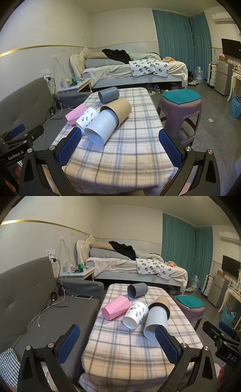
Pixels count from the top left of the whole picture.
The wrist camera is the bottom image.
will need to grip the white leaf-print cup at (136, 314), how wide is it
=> It measures about 5.7 cm.
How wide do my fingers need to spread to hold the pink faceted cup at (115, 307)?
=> About 5.8 cm across.
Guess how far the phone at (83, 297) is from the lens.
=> 85.9 cm from the camera.
